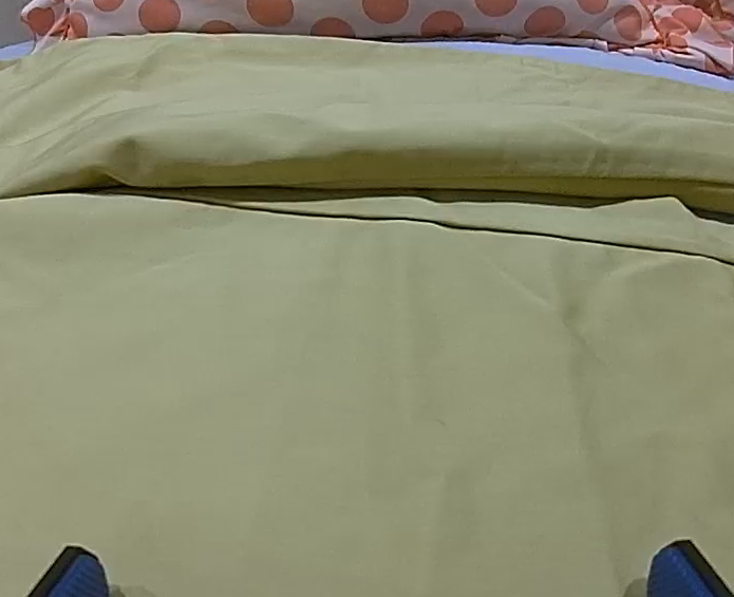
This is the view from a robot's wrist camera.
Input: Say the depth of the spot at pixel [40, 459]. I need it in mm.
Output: 136 mm
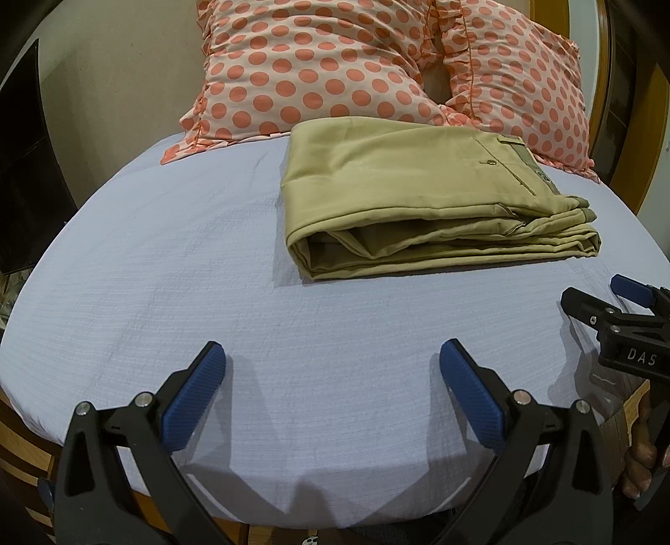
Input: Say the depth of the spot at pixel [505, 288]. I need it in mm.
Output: 142 mm
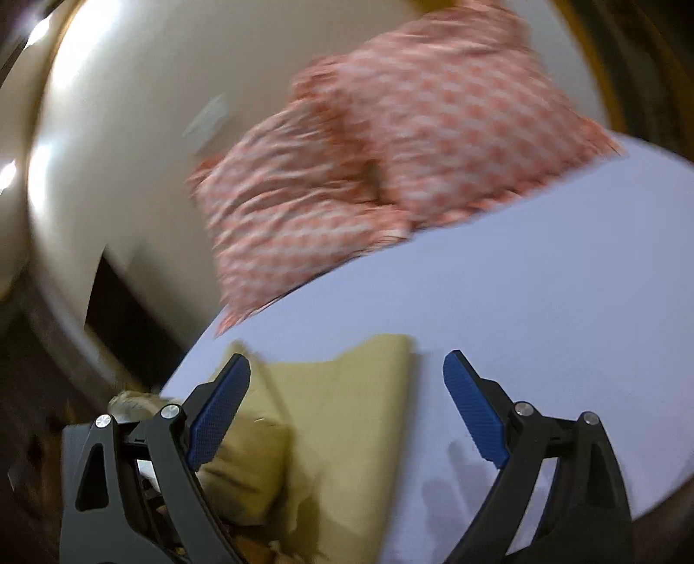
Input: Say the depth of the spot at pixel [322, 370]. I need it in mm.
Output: 265 mm
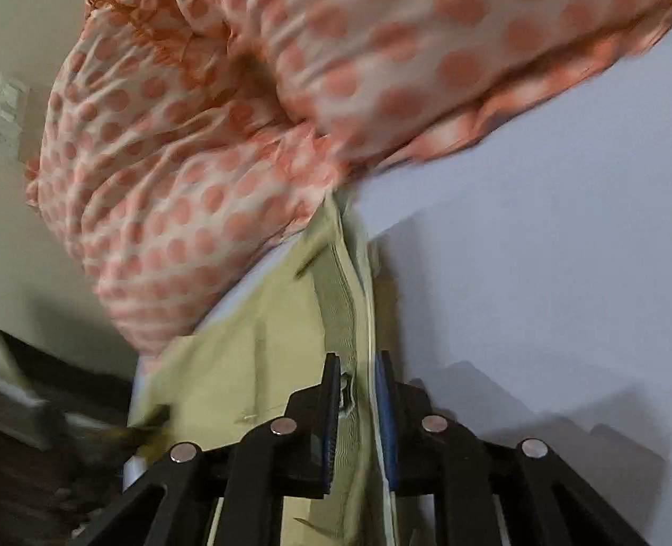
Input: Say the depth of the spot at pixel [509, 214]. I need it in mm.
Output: 144 mm
